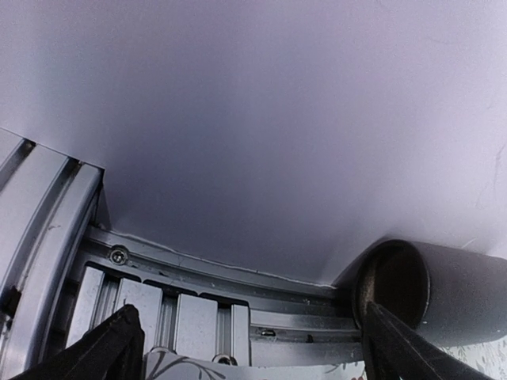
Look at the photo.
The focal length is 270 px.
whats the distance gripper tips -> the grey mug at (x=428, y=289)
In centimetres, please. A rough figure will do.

10 centimeters.

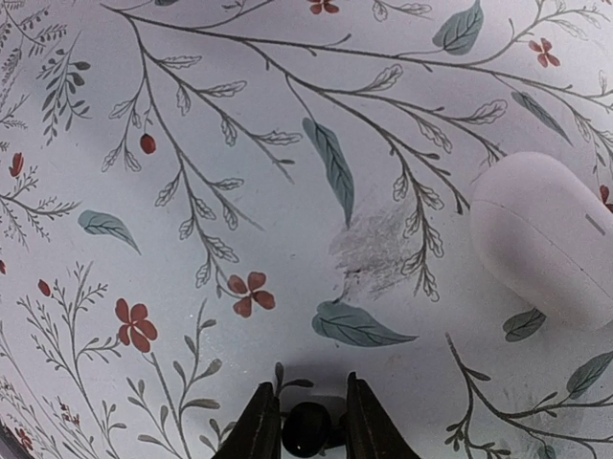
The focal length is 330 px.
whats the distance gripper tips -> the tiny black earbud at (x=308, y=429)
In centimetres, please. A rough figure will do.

1 centimeter.

